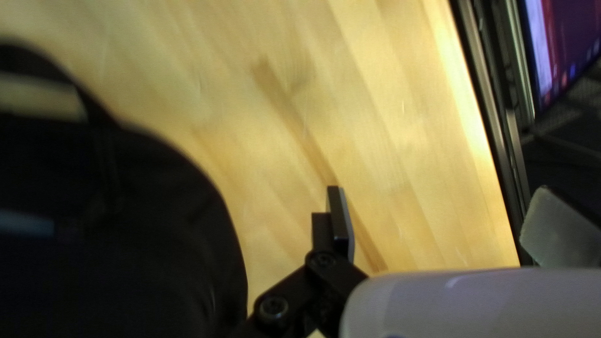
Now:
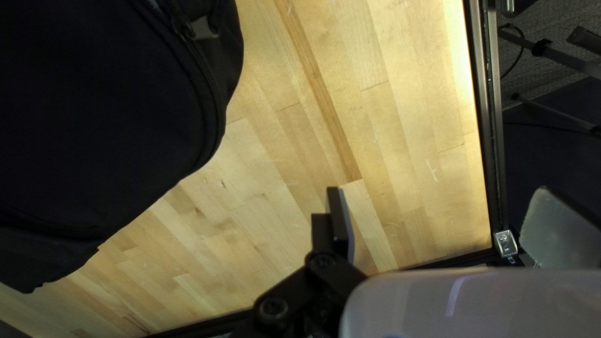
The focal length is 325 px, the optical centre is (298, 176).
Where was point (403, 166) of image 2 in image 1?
[432, 258]
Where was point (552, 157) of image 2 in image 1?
[574, 194]
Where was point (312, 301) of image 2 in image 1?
on the gripper
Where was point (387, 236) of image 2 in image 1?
hidden
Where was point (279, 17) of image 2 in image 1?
[293, 137]
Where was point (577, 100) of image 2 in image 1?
[588, 132]
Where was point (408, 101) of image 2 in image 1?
[431, 198]
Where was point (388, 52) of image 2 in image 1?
[407, 157]
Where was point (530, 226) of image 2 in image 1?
on the gripper
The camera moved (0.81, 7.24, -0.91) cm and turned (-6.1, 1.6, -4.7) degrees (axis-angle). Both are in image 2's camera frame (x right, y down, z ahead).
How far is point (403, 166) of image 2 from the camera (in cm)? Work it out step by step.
In image 1: (432, 258)
Lens distortion: small
Without the rotation = (432, 258) rotated by (6.1, -1.6, 4.7) degrees = (413, 231)
Parallax in y = 231 − 166 = 65 px
Pixels from centre = 231 − 176 = 55 px
Depth = (focal length × move down − pixels from centre × move ahead) ÷ parallax = (325 × 7.24 − 55 × (-0.91)) ÷ 65 = (2353 − (-50.05)) ÷ 65 = 2403.05 ÷ 65 = 37.0 cm
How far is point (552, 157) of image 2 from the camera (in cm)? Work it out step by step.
In image 1: (574, 194)
Lens distortion: small
Without the rotation = (574, 194) rotated by (6.1, -1.6, 4.7) degrees = (557, 181)
Parallax in y = 181 − 157 = 24 px
Pixels from centre = 181 − 176 = 5 px
Depth = (focal length × move down − pixels from centre × move ahead) ÷ parallax = (325 × 7.24 − 5 × (-0.91)) ÷ 24 = (2353 − (-4.55)) ÷ 24 = 2357.55 ÷ 24 = 98.2 cm
